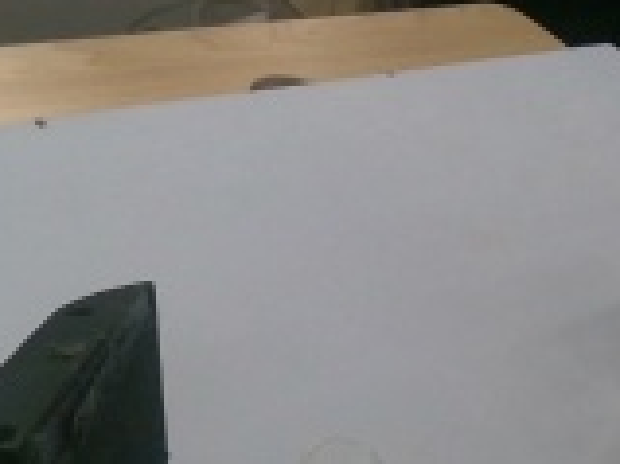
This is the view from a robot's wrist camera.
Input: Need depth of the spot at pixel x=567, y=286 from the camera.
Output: Approx. 37.3 cm.
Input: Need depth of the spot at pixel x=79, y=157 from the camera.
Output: Approx. 37.6 cm.
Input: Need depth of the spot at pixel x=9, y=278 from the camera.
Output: Approx. 31.1 cm.
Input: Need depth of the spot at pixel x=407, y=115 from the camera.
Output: Approx. 46.3 cm.
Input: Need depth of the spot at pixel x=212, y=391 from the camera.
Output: Approx. 28.8 cm.
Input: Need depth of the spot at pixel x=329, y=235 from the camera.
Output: Approx. 36.8 cm.
